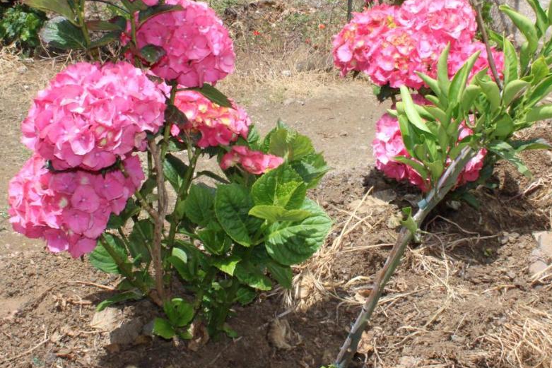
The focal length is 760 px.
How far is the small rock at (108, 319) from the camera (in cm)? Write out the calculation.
Edges: (90, 321), (121, 321)
Actual span ≈ 9.9 cm
Span in the image = 121 - 90 = 31 px
Distance from the camera = focal length × actual span / span in the image = 760 × 9.9 / 31 = 242.7 cm
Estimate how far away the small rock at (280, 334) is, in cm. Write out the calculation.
Edges: (280, 317), (280, 349)
Actual span ≈ 10.0 cm
Span in the image = 349 - 317 = 32 px
Distance from the camera = focal length × actual span / span in the image = 760 × 10.0 / 32 = 237.5 cm
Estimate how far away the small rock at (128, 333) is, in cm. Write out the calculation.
Edges: (109, 337), (143, 324)
Actual span ≈ 11.3 cm
Span in the image = √((143 - 109)² + (337 - 324)²) = 36 px
Distance from the camera = focal length × actual span / span in the image = 760 × 11.3 / 36 = 238.6 cm
